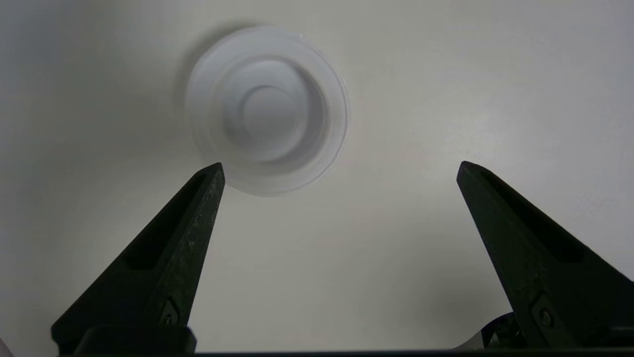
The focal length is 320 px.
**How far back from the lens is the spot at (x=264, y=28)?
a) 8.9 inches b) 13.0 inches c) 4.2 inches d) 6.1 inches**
a)

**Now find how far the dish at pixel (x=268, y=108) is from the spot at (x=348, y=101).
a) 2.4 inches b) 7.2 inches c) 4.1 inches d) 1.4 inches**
a)

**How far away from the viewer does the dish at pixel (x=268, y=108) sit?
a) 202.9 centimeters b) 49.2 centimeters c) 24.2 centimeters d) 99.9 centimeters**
c)

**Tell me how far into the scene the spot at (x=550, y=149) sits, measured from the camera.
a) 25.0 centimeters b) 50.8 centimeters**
a)

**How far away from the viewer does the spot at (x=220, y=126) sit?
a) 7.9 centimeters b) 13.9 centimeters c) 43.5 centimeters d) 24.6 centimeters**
d)

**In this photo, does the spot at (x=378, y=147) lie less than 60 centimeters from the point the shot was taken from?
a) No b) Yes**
b)

